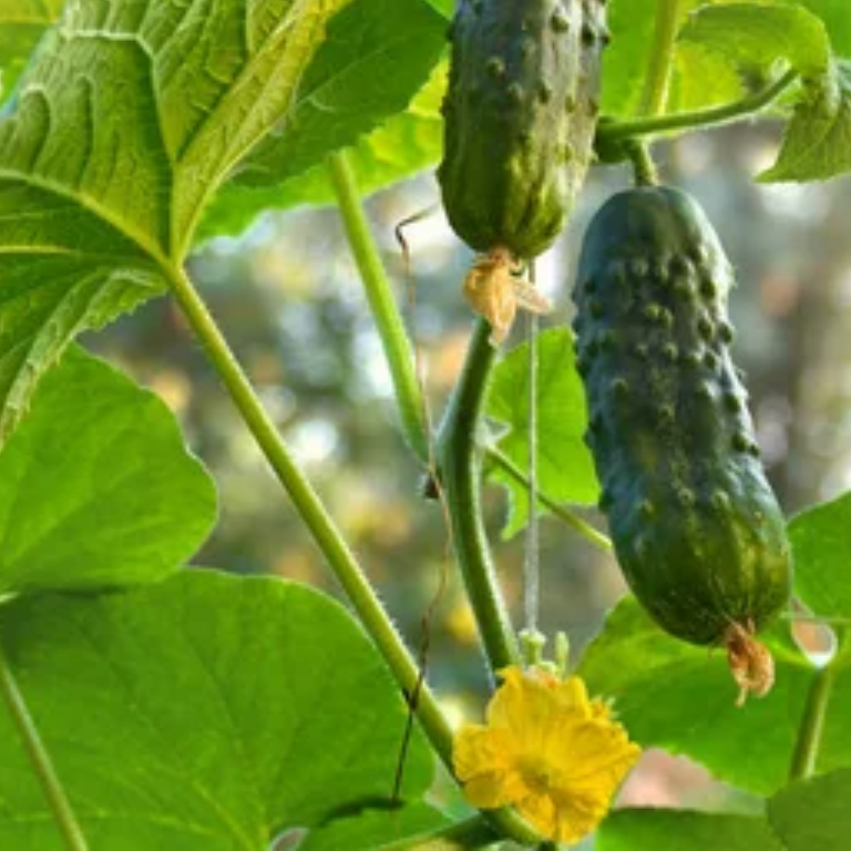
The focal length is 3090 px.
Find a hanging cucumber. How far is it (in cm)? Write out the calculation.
Position in the image: (676, 427)
Opposite edges: (629, 194), (742, 699)
Apparent span = √((742 - 629)² + (699 - 194)²) = 517 px
Actual span ≈ 10.5 cm
Distance from the camera = focal length · actual span / apparent span = 3090 · 10.5 / 517 = 62.8 cm
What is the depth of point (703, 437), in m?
0.621
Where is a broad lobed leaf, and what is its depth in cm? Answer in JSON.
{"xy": [81, 171], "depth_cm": 63.1}
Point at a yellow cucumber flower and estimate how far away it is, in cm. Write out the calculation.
Position in the image: (546, 752)
Opposite edges: (463, 726), (616, 789)
Apparent span = √((616 - 463)² + (789 - 726)²) = 165 px
Actual span ≈ 3.2 cm
Distance from the camera = focal length · actual span / apparent span = 3090 · 3.2 / 165 = 59.9 cm
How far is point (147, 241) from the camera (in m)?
0.660
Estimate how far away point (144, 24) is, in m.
0.616
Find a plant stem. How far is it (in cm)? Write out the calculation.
Position in the image: (314, 516)
Opposite edges: (171, 270), (450, 752)
Apparent span = √((450 - 171)² + (752 - 270)²) = 557 px
Actual span ≈ 11.5 cm
Distance from the camera = focal length · actual span / apparent span = 3090 · 11.5 / 557 = 63.8 cm
